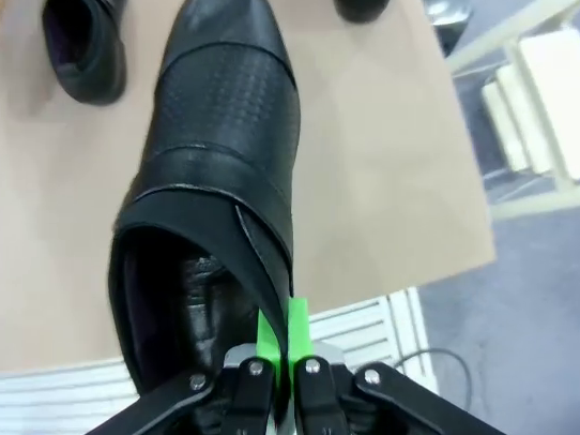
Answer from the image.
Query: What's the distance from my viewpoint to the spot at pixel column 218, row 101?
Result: 5.7 in.
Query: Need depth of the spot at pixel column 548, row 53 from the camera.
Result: 24.6 in.
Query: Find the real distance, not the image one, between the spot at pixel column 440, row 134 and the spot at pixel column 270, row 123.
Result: 13.1 in.
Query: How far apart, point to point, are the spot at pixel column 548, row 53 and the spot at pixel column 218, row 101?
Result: 31.2 in.
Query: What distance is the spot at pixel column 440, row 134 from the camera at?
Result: 16.6 in.
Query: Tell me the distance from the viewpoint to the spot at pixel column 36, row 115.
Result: 16.4 in.
